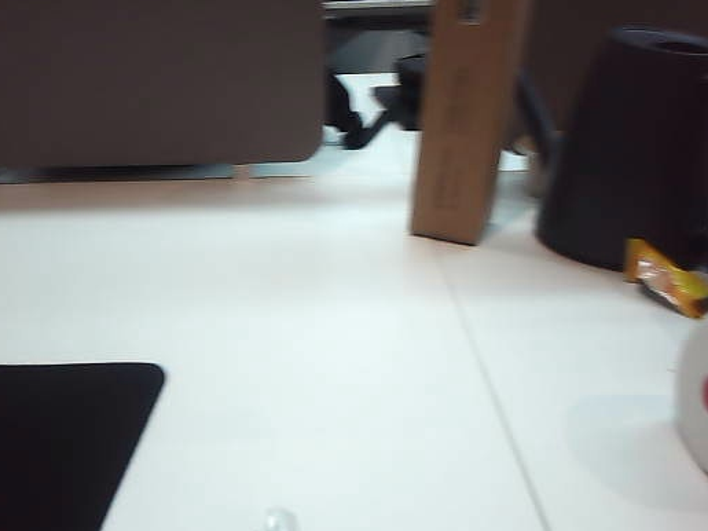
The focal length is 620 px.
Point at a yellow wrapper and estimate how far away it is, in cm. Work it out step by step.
Position in the image: (671, 277)
Opposite edges: (625, 257), (706, 301)
Span in pixels = √((706 - 625)² + (301 - 257)²) = 92 px
Actual span ≈ 6.7 cm
Depth = focal length · actual span / span in pixels = 620 · 6.7 / 92 = 45.2 cm
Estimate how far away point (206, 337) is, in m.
0.436
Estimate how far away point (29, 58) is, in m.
0.666
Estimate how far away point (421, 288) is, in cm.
49.5
